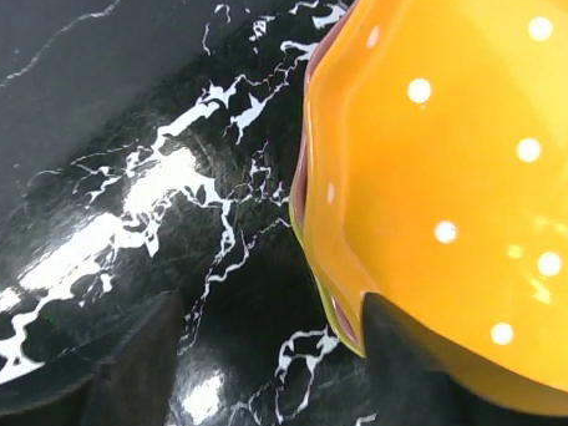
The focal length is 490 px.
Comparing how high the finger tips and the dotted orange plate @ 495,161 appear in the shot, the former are lower.
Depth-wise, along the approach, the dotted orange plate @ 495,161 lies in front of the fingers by 51 mm.
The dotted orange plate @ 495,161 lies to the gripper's right.
